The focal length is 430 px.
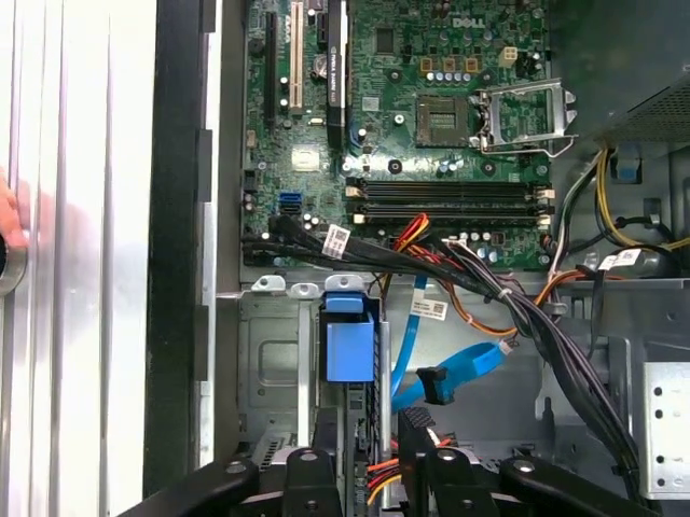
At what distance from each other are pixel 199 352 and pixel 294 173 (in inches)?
7.62

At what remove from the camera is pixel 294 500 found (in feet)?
0.30

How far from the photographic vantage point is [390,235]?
0.33 meters

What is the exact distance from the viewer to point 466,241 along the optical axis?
31.5 cm

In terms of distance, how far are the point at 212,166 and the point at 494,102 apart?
9.79 inches

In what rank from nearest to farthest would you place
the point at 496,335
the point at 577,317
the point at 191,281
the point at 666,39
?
the point at 191,281 → the point at 666,39 → the point at 577,317 → the point at 496,335

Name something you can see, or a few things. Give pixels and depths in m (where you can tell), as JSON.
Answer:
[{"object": "light-blue cable", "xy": [469, 365]}, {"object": "green board", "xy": [303, 162], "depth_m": 0.339}, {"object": "blue-framed disk", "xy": [347, 345], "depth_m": 0.193}, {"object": "thick black cable run", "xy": [539, 324]}, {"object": "black case wall", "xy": [178, 270], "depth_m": 0.177}]

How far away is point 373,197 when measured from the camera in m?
0.33

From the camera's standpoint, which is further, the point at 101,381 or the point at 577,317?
the point at 101,381

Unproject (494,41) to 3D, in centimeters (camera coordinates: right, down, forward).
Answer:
(12.4, -18.2, 34.7)

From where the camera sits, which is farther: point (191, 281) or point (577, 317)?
point (577, 317)

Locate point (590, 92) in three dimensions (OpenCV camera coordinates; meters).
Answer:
(0.176, -0.122, 0.300)

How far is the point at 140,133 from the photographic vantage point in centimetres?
35.8

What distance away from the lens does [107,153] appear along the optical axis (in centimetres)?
35.6

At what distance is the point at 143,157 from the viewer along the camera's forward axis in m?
0.36

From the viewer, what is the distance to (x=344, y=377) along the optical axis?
0.19m

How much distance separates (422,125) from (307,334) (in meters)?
0.22

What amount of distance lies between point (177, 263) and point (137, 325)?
0.682 ft
